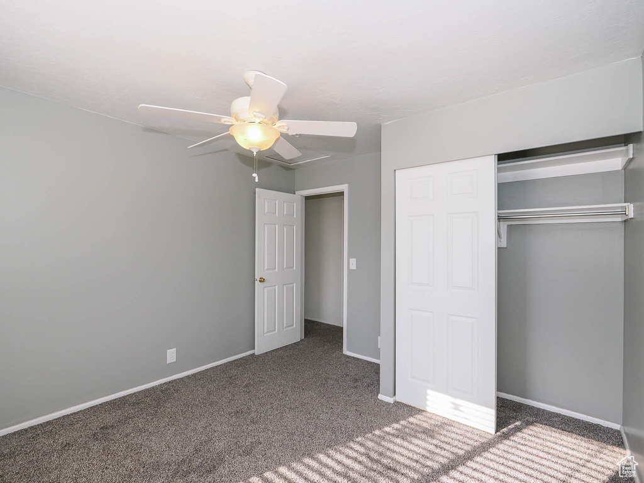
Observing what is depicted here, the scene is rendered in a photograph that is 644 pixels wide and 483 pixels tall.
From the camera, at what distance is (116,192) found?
2904 mm

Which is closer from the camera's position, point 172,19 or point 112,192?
point 172,19

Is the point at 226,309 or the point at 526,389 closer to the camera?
the point at 526,389

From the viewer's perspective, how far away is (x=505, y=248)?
290 cm

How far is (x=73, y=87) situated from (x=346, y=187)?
109 inches

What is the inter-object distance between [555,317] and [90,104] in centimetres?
399

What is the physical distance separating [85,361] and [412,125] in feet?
10.8

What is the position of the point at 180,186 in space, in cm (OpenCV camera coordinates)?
(-142, -55, 338)

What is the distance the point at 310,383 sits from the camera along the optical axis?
324 centimetres

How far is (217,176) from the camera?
372 centimetres

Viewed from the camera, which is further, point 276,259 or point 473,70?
point 276,259

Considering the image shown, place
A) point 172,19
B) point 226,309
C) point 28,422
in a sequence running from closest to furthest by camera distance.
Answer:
point 172,19, point 28,422, point 226,309

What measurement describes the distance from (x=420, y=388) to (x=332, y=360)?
4.47ft

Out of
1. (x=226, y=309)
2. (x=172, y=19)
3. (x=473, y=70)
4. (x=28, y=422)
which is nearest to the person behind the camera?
(x=172, y=19)

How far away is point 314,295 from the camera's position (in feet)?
19.7

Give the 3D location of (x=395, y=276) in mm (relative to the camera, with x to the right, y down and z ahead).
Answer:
(638, 302, 2908)

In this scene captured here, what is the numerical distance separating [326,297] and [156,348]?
3.11 m

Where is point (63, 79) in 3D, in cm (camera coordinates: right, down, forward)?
(-169, -106, 220)

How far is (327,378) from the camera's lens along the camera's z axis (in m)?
3.37

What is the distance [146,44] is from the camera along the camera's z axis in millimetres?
1811

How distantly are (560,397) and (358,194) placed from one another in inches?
107

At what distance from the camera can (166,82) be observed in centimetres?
221

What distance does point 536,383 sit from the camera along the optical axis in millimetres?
2764
